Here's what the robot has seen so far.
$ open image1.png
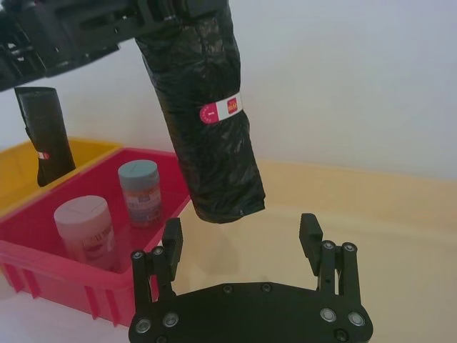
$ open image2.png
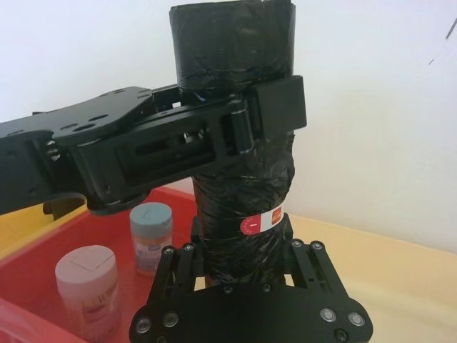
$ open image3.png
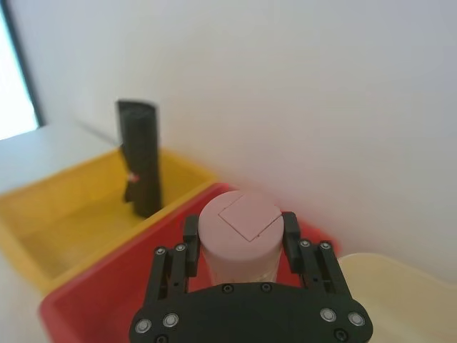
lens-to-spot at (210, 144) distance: 17 in
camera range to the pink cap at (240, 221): 6 in
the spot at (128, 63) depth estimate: 19 in
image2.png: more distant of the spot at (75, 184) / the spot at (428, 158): the spot at (428, 158)
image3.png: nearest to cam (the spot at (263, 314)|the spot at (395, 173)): the spot at (263, 314)
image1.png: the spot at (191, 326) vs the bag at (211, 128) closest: the spot at (191, 326)
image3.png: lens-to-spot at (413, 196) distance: 11 in
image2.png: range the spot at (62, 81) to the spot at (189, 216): 13 in
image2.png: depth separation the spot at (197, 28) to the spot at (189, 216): 13 in
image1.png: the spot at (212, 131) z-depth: 6 in
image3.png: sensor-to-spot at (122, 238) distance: 11 in
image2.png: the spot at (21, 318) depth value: 8 in
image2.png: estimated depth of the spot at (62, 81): 19 in
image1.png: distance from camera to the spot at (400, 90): 13 in
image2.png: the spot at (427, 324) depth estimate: 12 in
